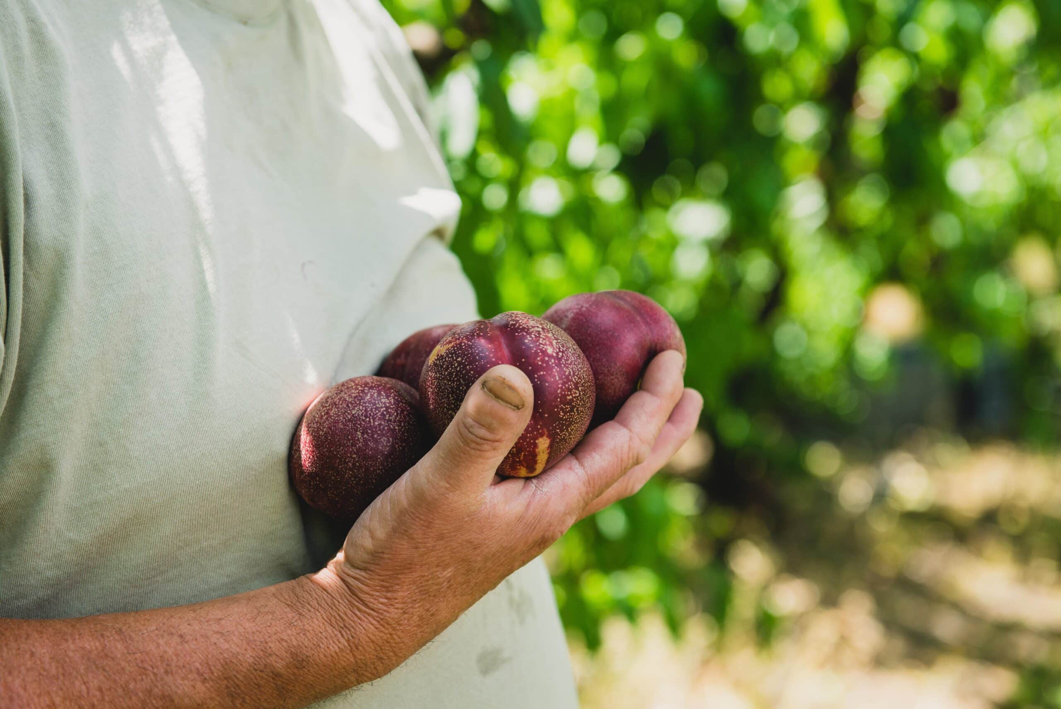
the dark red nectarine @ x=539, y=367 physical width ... 6.8 cm
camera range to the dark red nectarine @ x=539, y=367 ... 45.9 cm
